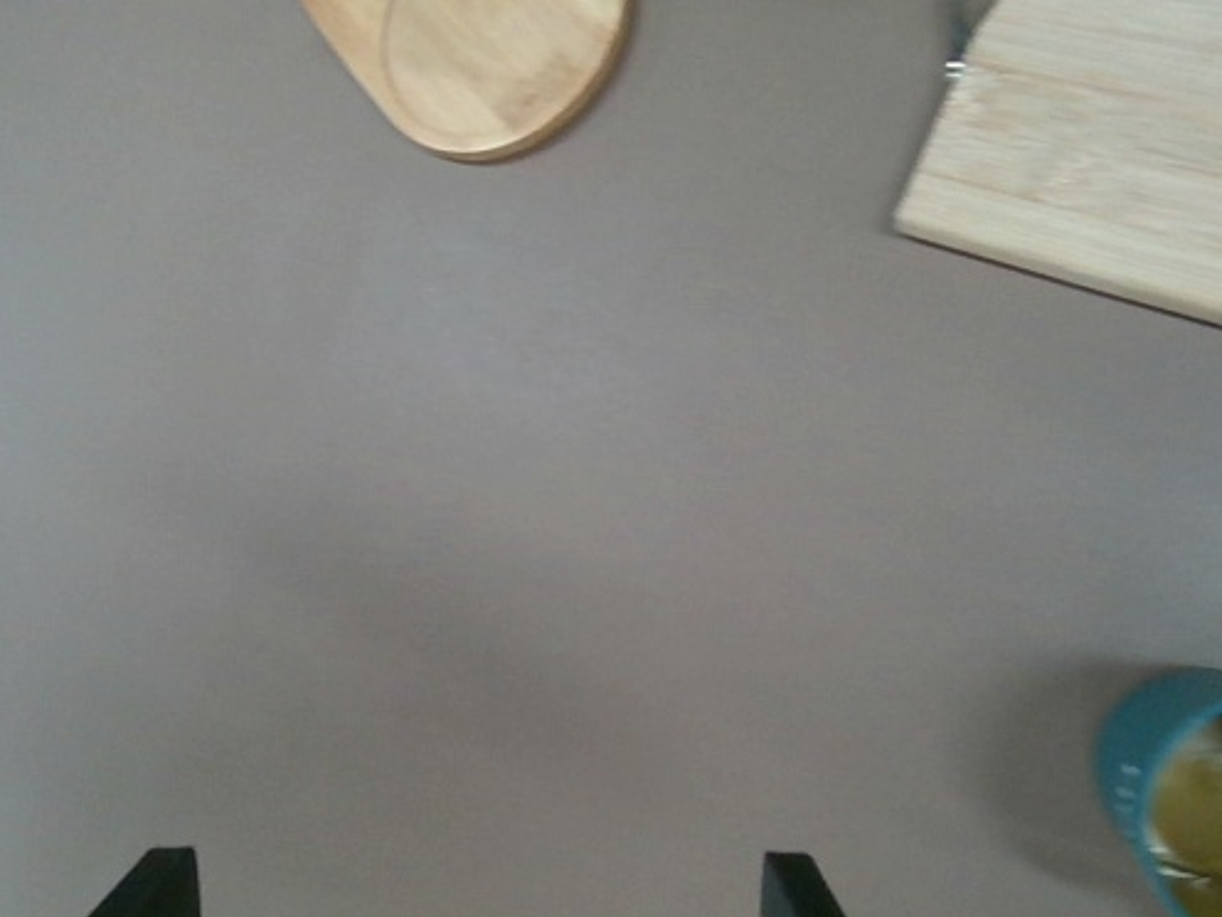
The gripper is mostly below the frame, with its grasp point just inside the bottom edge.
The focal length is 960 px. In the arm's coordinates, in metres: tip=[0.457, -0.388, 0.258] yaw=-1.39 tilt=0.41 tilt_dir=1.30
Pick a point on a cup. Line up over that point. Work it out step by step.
Cup: at (1208, 755)
Spot straight below the gripper: (741, 733)
Error right in the picture ≈ 0.170 m
Error up in the picture ≈ -0.005 m
Picture right, in the arm's axes = (cos(yaw), sin(yaw)) = (cos(-1.39), sin(-1.39)) = (0.180, -0.984)
Picture up, in the arm's axes = (-sin(yaw), cos(yaw)) = (0.984, 0.180)
Move = error right × picture right + error up × picture up = 0.170 × (0.180, -0.984) + (-0.005) × (0.984, 0.180) = (0.026, -0.168) m
Goal = tip + move = (0.457, -0.388) + (0.026, -0.168) = (0.483, -0.556) m
Length of the move = √(0.026² + (-0.168)²) = 0.170 m
Lined up to begin with (within 0.02 m)? 0.170 ≥ 0.02, so no
